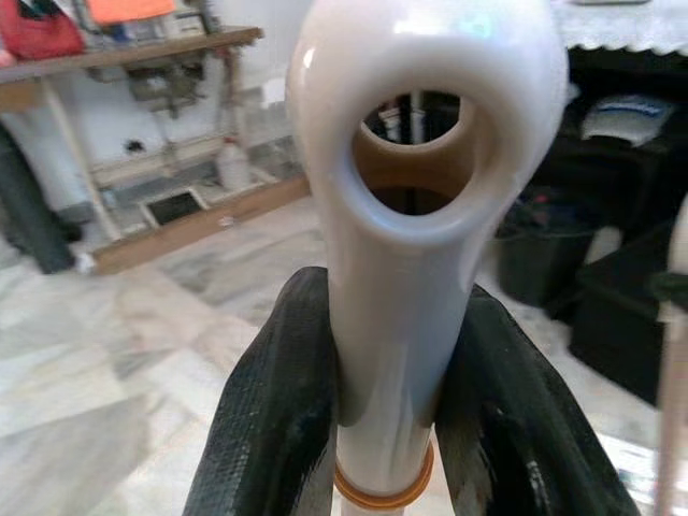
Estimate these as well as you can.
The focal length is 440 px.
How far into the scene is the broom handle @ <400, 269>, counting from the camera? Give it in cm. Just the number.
5.7
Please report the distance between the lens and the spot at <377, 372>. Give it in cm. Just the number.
6.8
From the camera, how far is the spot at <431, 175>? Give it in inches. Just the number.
2.6
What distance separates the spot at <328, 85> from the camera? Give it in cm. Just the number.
6.6
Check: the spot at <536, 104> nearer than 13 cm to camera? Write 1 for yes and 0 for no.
1
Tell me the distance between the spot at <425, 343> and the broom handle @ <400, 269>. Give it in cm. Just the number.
1.4
